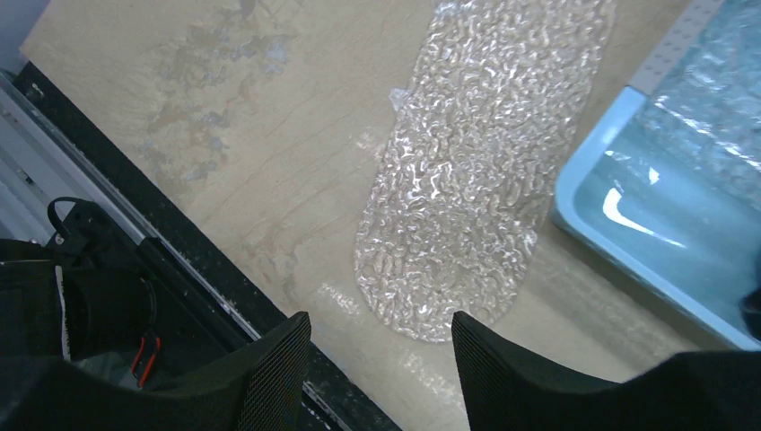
The metal rail at column 18, row 171 sits 413 mm from the gripper's fingertips.
To grasp the tray at column 639, row 199, the jaws have to slide right.
In the pointing direction, the distance still to close between the jaws and the tray at column 639, row 199 is 103 mm.
